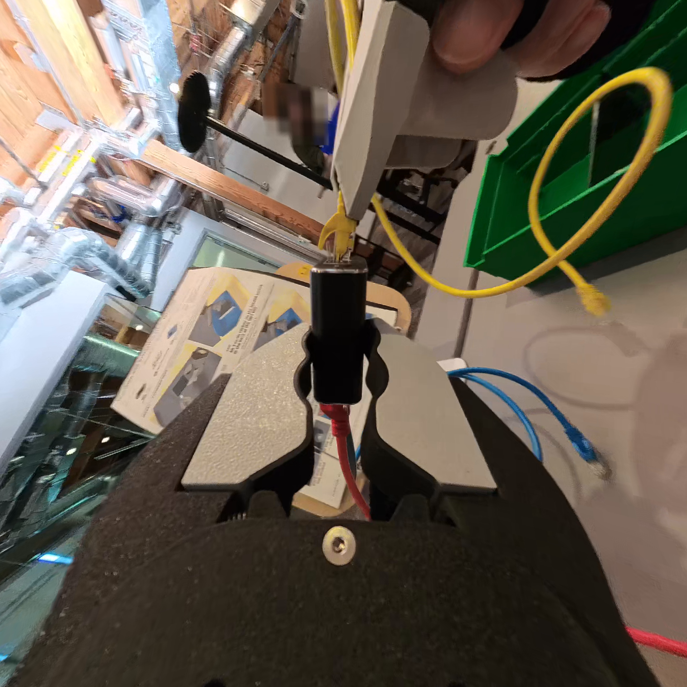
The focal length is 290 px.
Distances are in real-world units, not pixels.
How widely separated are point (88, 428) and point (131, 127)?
4.277 metres

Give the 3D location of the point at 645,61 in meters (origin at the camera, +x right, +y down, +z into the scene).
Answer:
(0.321, -0.299, 0.306)

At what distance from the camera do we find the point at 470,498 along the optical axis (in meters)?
0.061

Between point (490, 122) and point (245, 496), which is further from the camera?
point (490, 122)

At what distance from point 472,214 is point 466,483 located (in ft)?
2.355

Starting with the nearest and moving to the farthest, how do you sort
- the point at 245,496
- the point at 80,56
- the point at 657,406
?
the point at 245,496
the point at 657,406
the point at 80,56

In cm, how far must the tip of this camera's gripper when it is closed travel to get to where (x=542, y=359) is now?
31.6

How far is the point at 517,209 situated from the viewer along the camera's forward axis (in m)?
0.440

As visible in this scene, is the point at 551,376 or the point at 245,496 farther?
the point at 551,376

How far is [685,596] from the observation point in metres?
0.186

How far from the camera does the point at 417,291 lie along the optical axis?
2550mm

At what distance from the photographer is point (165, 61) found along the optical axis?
2326 mm

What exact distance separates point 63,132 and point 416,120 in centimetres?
357.9

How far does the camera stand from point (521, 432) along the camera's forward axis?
0.335 meters

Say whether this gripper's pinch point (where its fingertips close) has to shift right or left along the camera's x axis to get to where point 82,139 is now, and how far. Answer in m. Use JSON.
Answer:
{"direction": "left", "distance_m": 2.083}

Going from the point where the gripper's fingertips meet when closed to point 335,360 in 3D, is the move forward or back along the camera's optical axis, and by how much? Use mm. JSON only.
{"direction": "back", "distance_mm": 25}

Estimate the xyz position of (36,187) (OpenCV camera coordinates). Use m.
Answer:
(-2.346, -1.193, 2.201)

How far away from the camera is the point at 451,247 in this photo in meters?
0.683

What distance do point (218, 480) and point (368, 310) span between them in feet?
1.305

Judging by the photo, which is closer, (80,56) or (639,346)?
(639,346)

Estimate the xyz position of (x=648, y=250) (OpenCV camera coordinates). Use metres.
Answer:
(0.301, -0.092, 0.285)

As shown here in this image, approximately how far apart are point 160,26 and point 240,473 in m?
3.431

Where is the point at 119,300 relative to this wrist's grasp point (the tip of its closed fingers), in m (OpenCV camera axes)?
(-1.937, -0.368, 2.352)

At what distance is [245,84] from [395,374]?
6.308m

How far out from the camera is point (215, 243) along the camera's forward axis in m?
4.170

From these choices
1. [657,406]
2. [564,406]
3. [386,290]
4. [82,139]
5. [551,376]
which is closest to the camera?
[657,406]

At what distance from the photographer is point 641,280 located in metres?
0.280
